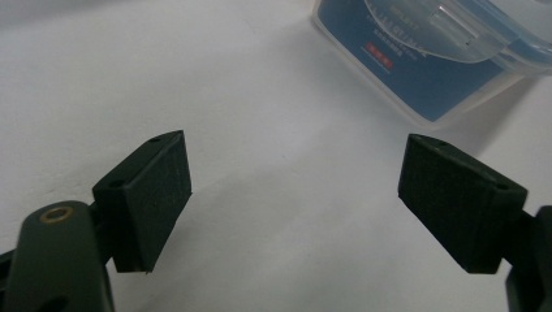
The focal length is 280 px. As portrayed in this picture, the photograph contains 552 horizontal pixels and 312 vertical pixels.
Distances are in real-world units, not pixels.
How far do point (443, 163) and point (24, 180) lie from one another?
0.496 ft

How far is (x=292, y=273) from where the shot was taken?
4.59 inches

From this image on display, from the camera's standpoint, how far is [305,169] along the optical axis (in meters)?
0.14

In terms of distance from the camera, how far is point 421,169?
9.4cm

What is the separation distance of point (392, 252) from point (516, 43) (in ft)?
0.32

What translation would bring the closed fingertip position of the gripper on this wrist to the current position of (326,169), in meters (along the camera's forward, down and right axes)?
(0.034, 0.011, 0.020)

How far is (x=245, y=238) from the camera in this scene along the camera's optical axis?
119 millimetres

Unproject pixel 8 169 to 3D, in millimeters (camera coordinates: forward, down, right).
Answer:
(110, 5, -105)

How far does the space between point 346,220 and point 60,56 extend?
0.16m

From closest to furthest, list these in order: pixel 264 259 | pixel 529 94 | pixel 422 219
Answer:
pixel 422 219, pixel 264 259, pixel 529 94

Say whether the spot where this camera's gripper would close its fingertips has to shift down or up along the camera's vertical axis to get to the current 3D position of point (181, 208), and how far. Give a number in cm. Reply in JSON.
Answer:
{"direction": "down", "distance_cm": 2.2}

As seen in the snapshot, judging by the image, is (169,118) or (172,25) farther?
(172,25)

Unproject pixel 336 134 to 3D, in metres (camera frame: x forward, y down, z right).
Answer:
(0.152, -0.012, 0.032)

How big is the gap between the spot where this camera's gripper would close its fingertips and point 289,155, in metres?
0.03

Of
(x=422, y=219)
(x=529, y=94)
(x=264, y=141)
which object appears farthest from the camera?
(x=529, y=94)

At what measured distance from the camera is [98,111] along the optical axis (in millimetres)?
129

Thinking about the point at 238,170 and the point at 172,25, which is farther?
the point at 172,25

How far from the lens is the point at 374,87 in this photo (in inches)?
6.82

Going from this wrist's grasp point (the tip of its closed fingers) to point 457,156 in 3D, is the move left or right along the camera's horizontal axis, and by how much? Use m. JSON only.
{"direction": "right", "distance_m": 0.048}

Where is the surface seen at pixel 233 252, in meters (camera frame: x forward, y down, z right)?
(0.115, 0.039, -0.017)

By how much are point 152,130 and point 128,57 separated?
0.149ft

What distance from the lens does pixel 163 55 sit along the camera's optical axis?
5.89 inches

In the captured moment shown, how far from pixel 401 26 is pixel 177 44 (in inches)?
4.55

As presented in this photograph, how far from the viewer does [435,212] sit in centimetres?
8.8

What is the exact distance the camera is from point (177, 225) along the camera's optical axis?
115 mm

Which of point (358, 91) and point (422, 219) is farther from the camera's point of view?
point (358, 91)

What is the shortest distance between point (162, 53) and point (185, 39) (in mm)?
17
